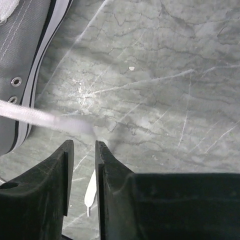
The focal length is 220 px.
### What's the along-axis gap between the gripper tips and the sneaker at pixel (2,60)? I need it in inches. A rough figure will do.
2 inches

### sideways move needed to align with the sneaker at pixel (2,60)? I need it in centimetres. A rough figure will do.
6 centimetres left

